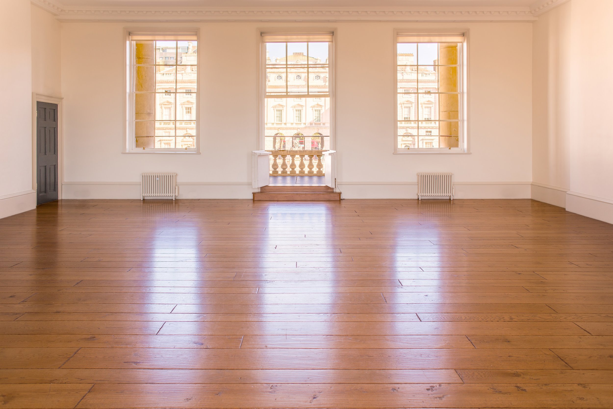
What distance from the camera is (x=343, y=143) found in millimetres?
10039

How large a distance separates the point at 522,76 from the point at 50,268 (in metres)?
8.91

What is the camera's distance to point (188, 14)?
9.77 meters

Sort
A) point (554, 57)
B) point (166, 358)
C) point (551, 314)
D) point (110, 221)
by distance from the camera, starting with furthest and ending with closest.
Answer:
point (554, 57), point (110, 221), point (551, 314), point (166, 358)

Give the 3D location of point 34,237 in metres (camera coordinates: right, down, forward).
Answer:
(-3.15, 0.38, 5.99)

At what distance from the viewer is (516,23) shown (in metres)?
9.88

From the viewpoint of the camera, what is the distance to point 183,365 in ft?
8.36

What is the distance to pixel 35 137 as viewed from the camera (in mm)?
8906

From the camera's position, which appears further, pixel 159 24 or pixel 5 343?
pixel 159 24

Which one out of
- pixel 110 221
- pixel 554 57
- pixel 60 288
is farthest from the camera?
pixel 554 57

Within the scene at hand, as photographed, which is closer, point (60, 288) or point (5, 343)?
point (5, 343)

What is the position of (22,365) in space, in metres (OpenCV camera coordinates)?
(-1.38, 0.78, 2.52)

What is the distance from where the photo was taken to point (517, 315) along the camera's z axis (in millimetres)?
3285

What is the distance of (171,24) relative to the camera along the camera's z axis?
9.91 metres

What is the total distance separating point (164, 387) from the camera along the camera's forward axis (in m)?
2.32

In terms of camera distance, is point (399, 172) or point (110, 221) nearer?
point (110, 221)

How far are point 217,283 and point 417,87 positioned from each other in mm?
7414

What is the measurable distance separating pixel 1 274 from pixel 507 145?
29.0 ft

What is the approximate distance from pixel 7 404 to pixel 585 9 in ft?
28.7

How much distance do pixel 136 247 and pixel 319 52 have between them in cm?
635

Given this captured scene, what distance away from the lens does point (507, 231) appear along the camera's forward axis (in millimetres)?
6469

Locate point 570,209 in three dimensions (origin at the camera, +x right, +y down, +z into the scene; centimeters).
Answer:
(424, 8, 832)

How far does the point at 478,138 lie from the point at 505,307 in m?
7.22
